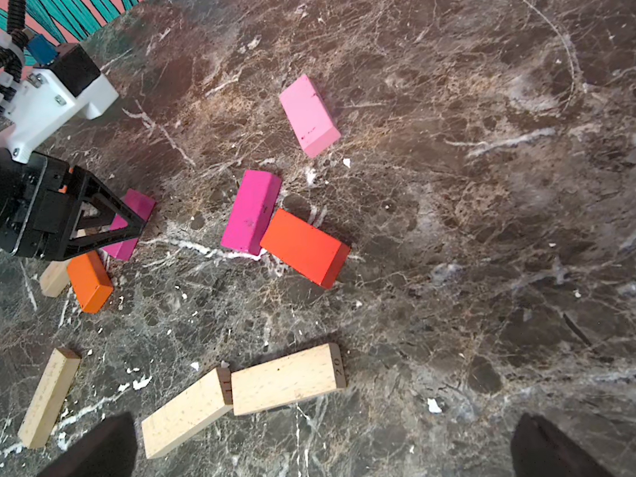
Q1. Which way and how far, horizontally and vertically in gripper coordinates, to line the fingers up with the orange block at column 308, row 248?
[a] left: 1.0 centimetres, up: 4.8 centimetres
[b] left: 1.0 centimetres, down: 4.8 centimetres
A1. [b] left: 1.0 centimetres, down: 4.8 centimetres

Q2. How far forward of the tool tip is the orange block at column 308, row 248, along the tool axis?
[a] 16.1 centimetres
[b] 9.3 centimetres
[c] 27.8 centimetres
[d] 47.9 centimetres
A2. [a] 16.1 centimetres

